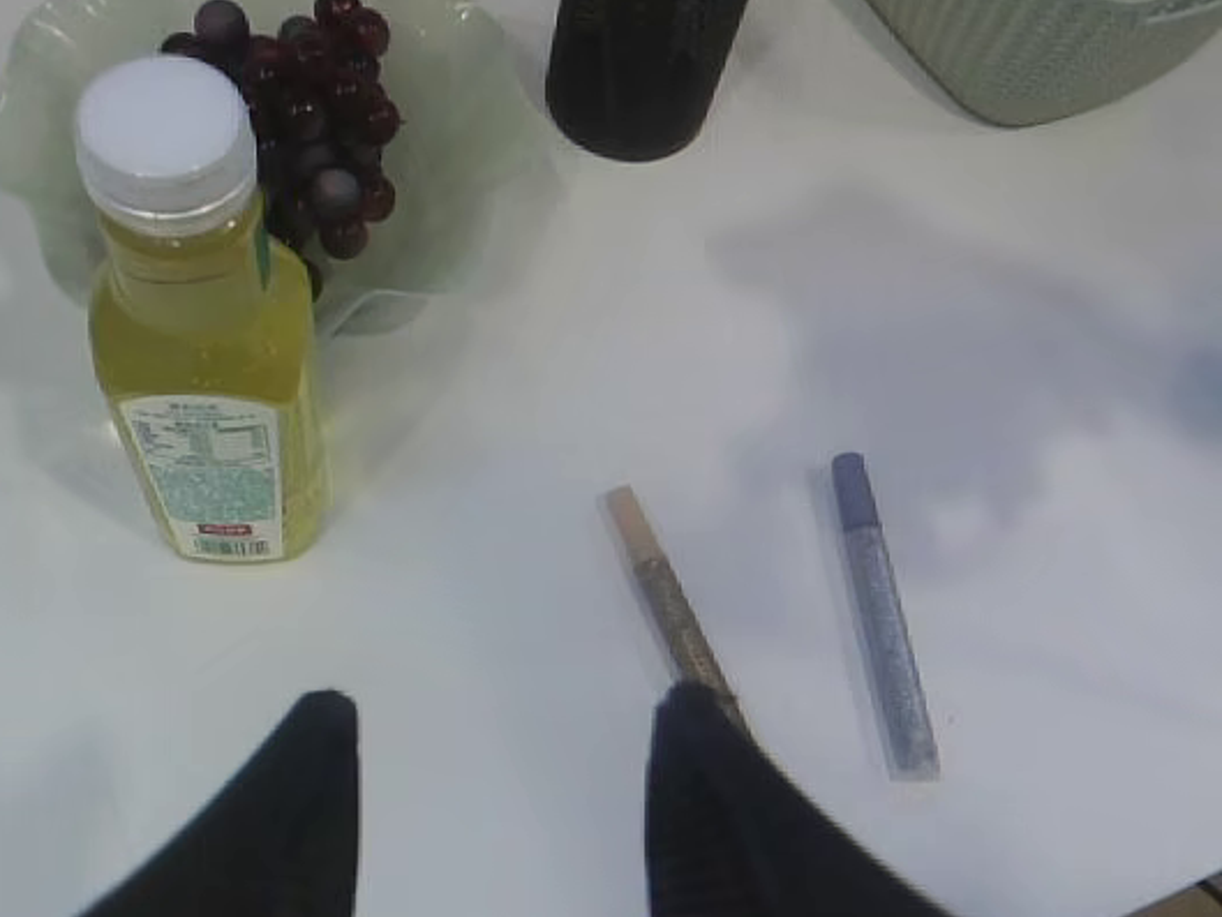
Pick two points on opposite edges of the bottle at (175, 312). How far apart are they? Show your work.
Physical size ~ 6.0 cm
Edge pixels: (91, 320), (309, 300)
Apparent size = sqrt((309 - 91)**2 + (320 - 300)**2) = 219 px
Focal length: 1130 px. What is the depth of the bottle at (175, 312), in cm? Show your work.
Depth = focal length * physical size / apparent size = 1130 * 6.0 / 219 = 31.0 cm
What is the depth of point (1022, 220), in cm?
54.1
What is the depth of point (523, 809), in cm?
39.6
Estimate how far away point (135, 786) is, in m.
0.388
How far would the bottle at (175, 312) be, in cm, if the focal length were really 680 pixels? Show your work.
Depth = focal length * physical size / apparent size = 680 * 6.0 / 219 = 18.6 cm
